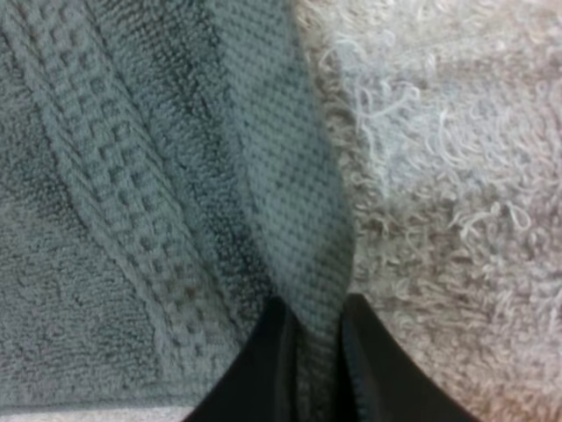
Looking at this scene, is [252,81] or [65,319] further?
[65,319]

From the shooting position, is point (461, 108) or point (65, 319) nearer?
point (461, 108)

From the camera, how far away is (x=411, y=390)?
7.4 cm

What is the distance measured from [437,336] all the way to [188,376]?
0.063 metres

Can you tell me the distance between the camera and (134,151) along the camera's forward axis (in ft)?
0.423

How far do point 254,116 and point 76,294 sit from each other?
0.071 meters

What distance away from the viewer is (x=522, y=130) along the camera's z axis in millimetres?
97

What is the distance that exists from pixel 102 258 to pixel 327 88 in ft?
0.240

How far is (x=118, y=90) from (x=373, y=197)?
66 mm

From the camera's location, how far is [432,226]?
0.107 metres

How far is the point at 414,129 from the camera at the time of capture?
0.103m

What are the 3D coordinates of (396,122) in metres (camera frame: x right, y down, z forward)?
(0.021, -0.019, 0.104)

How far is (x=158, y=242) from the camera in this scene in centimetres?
13.1

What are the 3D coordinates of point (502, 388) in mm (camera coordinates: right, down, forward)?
(44, 35, 111)

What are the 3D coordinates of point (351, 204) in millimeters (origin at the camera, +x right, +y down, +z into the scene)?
(14, -3, 113)

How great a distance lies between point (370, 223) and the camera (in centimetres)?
11.2

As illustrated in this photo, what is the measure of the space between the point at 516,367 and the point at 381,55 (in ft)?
0.222

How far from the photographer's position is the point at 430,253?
10.9 cm

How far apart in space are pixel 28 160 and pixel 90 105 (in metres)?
0.024

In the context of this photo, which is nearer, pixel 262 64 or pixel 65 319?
pixel 262 64

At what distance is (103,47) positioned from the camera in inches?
4.98
